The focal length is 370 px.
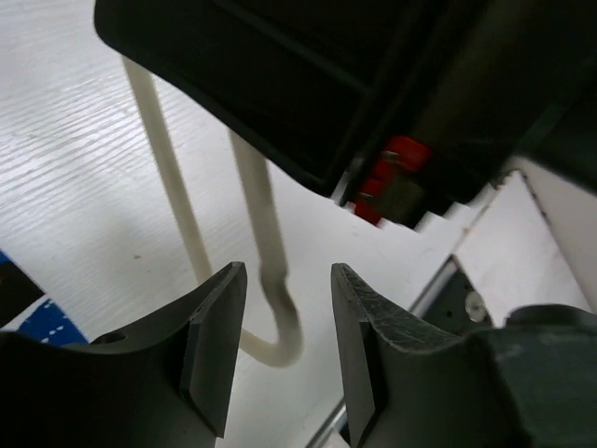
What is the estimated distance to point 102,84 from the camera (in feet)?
0.688

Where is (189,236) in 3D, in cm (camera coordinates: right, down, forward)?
(-6.7, 0.4, 22.1)

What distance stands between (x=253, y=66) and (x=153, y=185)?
6.33 inches

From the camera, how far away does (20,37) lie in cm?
19.2

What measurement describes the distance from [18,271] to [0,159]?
0.192 feet

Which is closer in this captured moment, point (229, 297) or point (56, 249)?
point (229, 297)

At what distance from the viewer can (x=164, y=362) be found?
62 mm

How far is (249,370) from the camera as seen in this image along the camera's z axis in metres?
0.226

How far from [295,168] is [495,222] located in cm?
39.3

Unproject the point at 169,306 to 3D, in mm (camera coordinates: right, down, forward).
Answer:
(-35, 20, 96)

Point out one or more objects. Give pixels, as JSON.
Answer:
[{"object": "hanger", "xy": [288, 326]}]

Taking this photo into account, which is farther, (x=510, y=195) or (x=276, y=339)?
(x=510, y=195)

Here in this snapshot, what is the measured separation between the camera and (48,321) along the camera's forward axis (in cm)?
16.3

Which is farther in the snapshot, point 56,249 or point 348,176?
point 56,249

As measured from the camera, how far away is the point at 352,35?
64mm

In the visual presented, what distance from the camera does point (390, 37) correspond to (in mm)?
60

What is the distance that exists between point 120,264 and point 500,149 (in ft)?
0.636

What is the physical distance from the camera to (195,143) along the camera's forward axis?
234mm
